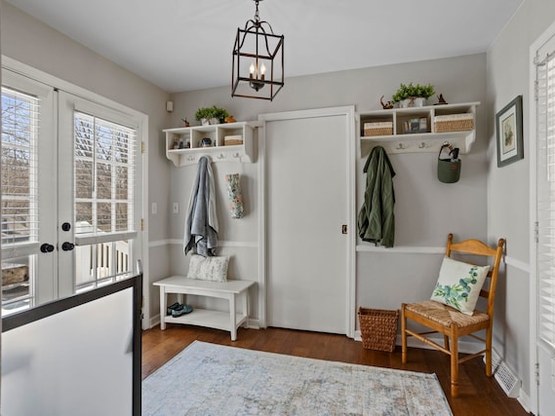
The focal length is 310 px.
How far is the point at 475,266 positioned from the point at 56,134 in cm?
321

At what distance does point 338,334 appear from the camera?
2.92 m

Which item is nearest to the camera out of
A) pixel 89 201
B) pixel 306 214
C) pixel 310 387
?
pixel 310 387

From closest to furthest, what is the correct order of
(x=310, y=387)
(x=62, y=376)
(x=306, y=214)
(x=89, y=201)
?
(x=62, y=376) < (x=310, y=387) < (x=89, y=201) < (x=306, y=214)

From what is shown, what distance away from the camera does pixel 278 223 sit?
309 centimetres

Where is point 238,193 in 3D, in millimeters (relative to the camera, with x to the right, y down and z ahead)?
(-385, -144, 3084)

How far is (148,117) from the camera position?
10.3ft

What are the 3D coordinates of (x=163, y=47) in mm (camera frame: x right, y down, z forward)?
(-915, -1293, 2504)

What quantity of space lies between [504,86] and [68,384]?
298 centimetres

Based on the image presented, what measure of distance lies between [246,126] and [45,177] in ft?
5.36

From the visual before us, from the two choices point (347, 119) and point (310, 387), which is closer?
point (310, 387)

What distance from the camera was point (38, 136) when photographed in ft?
7.07

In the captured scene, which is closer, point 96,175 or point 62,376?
point 62,376

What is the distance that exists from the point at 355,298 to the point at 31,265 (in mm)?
2523

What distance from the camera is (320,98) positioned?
2.93 metres

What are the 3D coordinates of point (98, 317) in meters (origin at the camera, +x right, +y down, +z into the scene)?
(-0.68, 0.42, 1.19)

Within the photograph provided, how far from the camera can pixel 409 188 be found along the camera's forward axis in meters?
2.68

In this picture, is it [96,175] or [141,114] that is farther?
[141,114]

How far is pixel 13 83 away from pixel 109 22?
74cm

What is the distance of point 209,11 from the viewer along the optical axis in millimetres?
2040

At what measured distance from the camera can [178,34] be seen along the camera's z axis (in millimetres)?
2317

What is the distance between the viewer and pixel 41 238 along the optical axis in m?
2.18

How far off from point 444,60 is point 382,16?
35.5 inches
